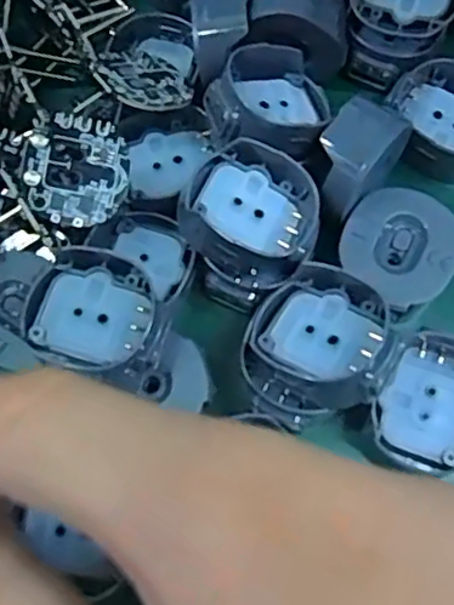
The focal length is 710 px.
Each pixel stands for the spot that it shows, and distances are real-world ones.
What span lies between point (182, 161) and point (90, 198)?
0.100ft

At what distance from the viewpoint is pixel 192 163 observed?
0.17m

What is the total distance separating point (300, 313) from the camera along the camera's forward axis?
147 millimetres

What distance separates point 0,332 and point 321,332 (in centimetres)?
6.7

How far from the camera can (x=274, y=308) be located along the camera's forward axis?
0.492 ft

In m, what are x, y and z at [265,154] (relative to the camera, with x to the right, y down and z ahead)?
(0.009, -0.033, 0.157)

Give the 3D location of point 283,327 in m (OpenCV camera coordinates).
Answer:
(0.012, 0.005, 0.147)

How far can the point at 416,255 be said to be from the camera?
0.509ft

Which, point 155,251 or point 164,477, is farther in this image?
point 155,251

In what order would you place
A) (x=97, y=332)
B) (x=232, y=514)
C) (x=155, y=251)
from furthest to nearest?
(x=155, y=251) → (x=97, y=332) → (x=232, y=514)

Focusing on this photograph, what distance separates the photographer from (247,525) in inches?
2.70

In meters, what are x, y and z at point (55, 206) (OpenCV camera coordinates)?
(-0.036, -0.020, 0.147)

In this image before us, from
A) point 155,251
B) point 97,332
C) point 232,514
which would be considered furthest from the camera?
point 155,251

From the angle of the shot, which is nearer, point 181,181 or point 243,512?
point 243,512

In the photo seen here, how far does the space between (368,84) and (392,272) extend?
57 mm

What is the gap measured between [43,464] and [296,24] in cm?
12.5

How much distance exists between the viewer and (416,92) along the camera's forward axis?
176 mm

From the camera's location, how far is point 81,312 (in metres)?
0.14

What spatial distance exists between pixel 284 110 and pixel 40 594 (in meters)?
0.11

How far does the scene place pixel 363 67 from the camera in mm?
179

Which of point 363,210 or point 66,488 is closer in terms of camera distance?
point 66,488

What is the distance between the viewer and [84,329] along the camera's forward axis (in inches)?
5.55
